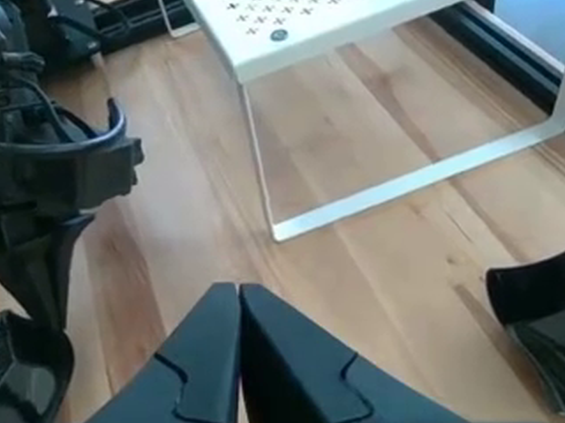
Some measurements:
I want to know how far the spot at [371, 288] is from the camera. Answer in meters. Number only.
0.380
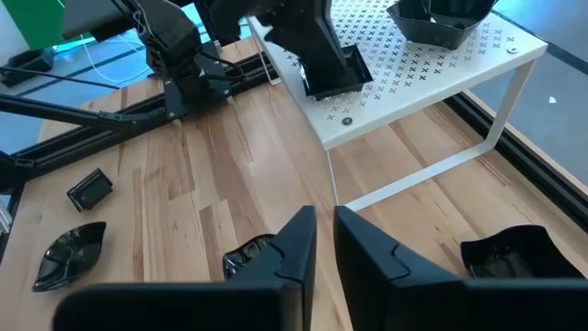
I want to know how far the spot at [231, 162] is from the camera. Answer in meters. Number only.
0.475
